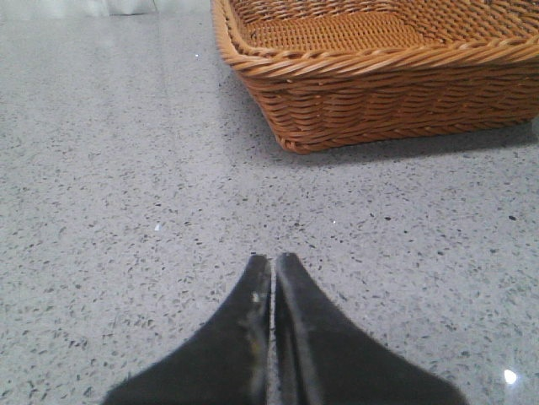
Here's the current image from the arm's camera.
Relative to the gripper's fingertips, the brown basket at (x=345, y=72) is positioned thirty-eight millimetres right, fifty-three millimetres up and one hundred eight millimetres forward.
